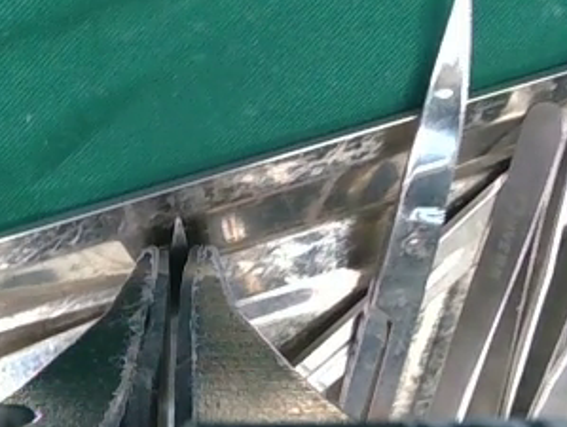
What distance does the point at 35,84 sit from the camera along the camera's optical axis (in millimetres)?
130

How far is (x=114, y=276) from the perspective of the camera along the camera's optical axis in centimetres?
15.0

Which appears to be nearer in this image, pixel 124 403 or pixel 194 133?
pixel 124 403

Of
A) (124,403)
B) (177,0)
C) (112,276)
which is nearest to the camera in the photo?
(124,403)

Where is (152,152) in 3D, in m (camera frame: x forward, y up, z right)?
(0.140, 0.012, -0.025)

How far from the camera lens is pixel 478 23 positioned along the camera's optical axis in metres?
0.142

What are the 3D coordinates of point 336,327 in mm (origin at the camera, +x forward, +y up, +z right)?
(166, -24, 11)

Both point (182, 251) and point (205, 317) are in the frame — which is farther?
point (182, 251)

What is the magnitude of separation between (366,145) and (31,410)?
0.090 m

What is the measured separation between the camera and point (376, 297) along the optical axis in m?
0.164

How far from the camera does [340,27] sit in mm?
137

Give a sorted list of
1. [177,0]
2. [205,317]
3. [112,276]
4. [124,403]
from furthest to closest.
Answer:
[112,276] → [177,0] → [205,317] → [124,403]

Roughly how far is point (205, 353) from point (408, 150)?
7.3cm

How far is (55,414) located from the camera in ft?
0.236

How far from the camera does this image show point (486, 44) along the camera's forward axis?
144 millimetres

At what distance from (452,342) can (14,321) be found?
9.6 centimetres

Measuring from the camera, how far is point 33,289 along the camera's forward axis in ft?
0.486

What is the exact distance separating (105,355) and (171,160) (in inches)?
2.26

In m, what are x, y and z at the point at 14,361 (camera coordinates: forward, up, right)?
(0.154, -0.031, -0.056)

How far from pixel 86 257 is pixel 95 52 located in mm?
42

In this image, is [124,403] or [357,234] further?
[357,234]

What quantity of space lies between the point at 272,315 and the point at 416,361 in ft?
0.119

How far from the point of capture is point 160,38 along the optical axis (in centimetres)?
13.1
